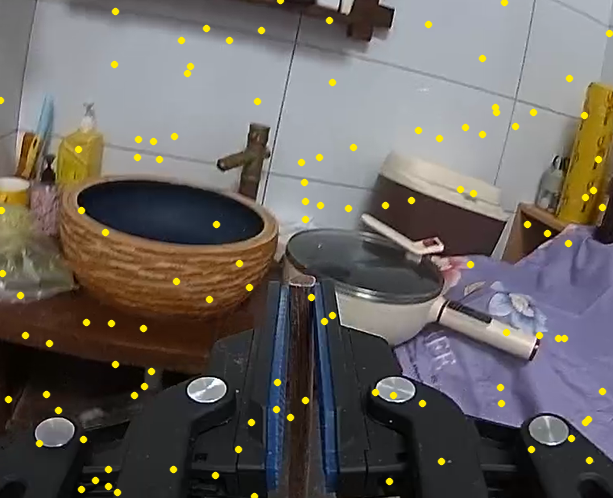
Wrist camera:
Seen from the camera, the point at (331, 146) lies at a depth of 44.1 inches.
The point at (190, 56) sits 38.7 inches from the camera.
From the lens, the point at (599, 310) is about 34.7 inches away.
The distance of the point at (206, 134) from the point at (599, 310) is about 36.3 inches.
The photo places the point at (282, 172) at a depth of 44.1 inches.
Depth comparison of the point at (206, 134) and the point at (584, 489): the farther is the point at (206, 134).
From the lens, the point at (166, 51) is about 38.1 inches away.
